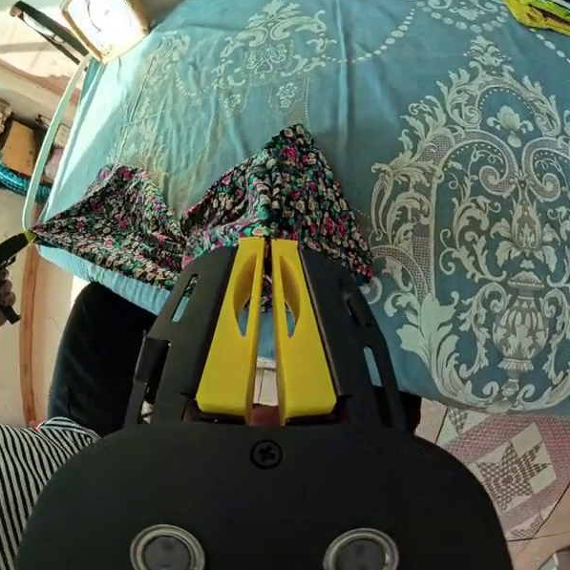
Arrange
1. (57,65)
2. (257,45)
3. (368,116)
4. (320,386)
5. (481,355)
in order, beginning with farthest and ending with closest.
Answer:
(57,65), (257,45), (368,116), (481,355), (320,386)

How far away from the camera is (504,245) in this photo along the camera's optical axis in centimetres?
22.6

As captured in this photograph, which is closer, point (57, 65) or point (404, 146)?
point (404, 146)

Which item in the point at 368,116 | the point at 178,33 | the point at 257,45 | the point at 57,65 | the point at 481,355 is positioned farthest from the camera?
the point at 57,65

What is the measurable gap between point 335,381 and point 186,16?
95.9 centimetres

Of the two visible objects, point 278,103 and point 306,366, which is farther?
point 278,103

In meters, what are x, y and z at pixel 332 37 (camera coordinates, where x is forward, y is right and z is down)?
(0.319, 0.088, -0.402)

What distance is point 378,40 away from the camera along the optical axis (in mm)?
286

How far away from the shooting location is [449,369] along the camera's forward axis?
24.2 cm

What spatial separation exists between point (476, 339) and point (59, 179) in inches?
49.90

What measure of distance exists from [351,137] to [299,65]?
183 millimetres

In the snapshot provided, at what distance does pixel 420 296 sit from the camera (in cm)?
26.4

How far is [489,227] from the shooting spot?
0.234m

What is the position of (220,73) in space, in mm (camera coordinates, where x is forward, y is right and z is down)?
(421, -128, -423)

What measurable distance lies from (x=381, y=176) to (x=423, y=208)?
0.207 ft

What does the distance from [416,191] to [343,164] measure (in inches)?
3.83

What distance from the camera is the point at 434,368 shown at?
0.249m

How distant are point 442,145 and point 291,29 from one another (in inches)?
14.52

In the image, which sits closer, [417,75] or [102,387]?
[417,75]

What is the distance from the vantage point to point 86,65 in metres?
0.703

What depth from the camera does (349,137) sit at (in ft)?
1.006

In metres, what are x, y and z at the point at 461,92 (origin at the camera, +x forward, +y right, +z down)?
(0.239, 0.230, -0.232)

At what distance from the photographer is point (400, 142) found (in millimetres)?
279
